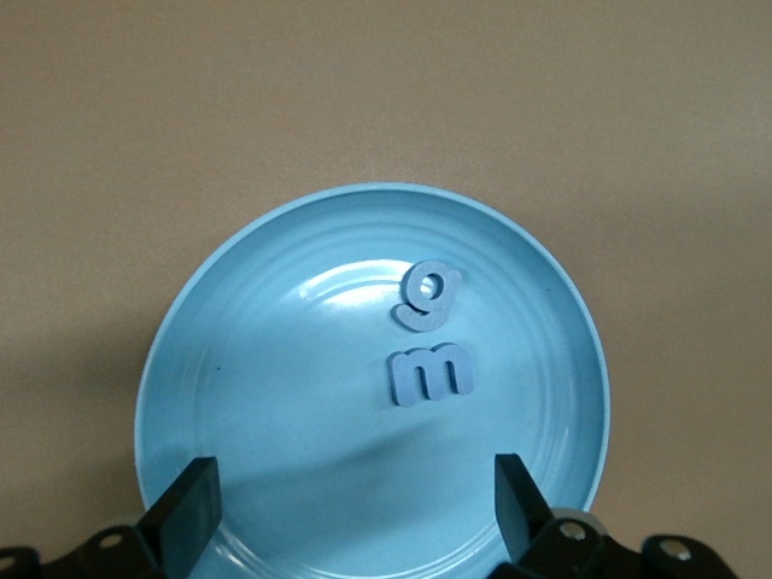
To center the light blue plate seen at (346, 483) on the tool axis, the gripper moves 0.7 cm left and 2.9 cm down.
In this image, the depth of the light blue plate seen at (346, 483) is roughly 20.5 cm.
